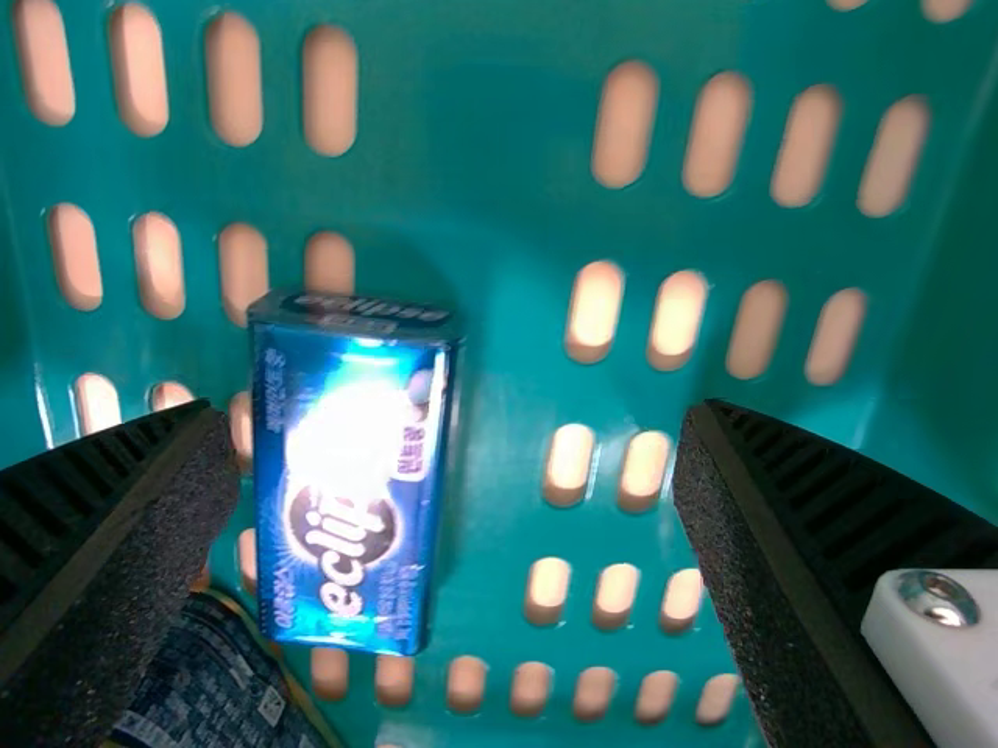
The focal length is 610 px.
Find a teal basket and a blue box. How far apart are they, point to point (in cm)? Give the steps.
Teal basket: at (496, 147), depth ≈ 11.9 cm
Blue box: at (351, 370), depth ≈ 10.8 cm
Gap in the image plane ≈ 5.1 cm
Depth gap = 11.9 - 10.8 = 1.1 cm
Total distance = sqrt(gap in the image plane^2 + depth gap^2) = sqrt(5.1^2 + 1.1^2) = 5.2 cm
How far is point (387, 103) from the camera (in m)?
0.116
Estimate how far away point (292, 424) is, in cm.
11.3
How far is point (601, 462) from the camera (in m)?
0.144
